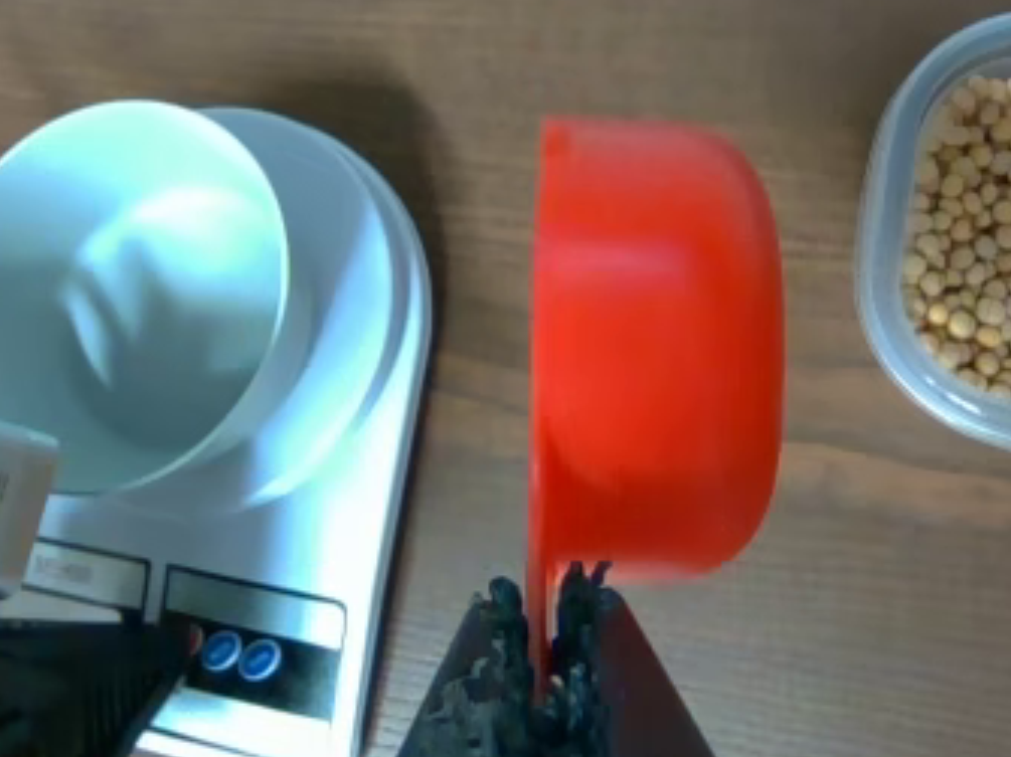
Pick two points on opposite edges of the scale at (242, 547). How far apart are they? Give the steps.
Actual size ~ 20.7 cm
Edges: (148, 750), (385, 182)
Apparent size = sqrt((385 - 148)**2 + (750 - 182)**2) = 615 px
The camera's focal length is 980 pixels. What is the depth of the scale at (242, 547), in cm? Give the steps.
Distance from the camera = focal length * actual size / apparent size = 980 * 20.7 / 615 = 33.0 cm
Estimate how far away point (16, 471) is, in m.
0.240
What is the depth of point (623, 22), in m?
0.363
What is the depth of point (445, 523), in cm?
33.6
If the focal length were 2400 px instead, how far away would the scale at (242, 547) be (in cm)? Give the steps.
Distance from the camera = focal length * actual size / apparent size = 2400 * 20.7 / 615 = 80.8 cm
